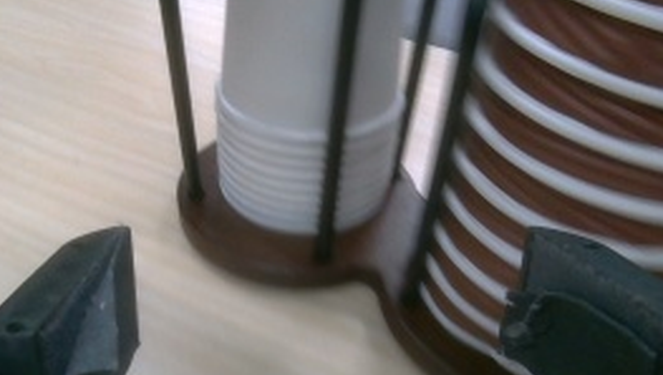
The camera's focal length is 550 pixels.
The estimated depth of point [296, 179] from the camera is 20cm.
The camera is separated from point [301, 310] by 21cm.
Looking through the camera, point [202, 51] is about 38cm away.
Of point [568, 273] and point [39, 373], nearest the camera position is point [39, 373].
